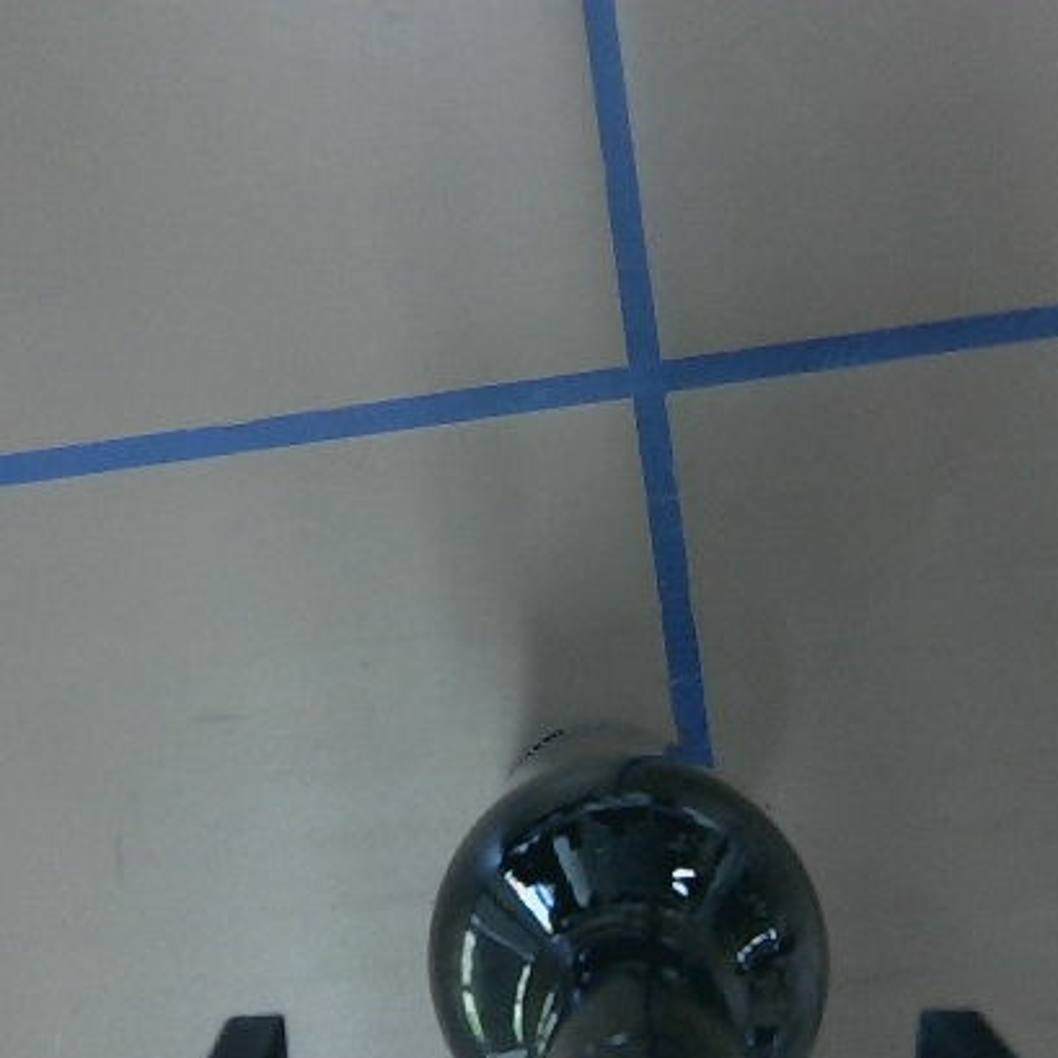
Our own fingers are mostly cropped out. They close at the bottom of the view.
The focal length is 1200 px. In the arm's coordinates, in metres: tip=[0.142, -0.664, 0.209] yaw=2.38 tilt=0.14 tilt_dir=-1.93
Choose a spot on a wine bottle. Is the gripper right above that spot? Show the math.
Wine bottle: pixel (627, 906)
Spot straight below the gripper: (596, 1054)
Gap right in the image ≈ 0.005 m
Gap up in the image ≈ 0.015 m
Image right, in the arm's axes = (cos(yaw), sin(yaw)) = (cos(2.38), sin(2.38)) = (-0.724, 0.690)
Image up, in the arm's axes = (-sin(yaw), cos(yaw)) = (-0.690, -0.724)
Move = gap right × image right + gap up × image up = 0.005 × (-0.724, 0.690) + 0.015 × (-0.690, -0.724) = (-0.014, -0.007) m
Target = tip + move = (0.142, -0.664) + (-0.014, -0.007) = (0.128, -0.671) m
Distance to move = √((-0.014)² + (-0.007)²) = 0.016 m
Lined up (within 0.02 m)? 0.016 < 0.02, so yes
